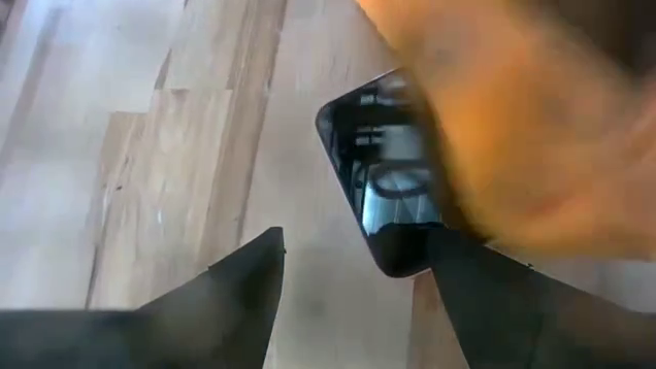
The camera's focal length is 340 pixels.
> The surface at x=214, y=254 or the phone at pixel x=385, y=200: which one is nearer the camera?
I'd say the phone at pixel x=385, y=200.
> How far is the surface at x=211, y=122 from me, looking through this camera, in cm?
16.6 cm from the camera.
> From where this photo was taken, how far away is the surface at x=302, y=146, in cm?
15.2 cm.
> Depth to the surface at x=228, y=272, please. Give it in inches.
I'd say 2.8 in.
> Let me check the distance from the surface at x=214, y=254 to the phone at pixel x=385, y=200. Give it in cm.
Looks like 7.9 cm.
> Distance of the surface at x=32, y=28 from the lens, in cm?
The depth is 21.3 cm.
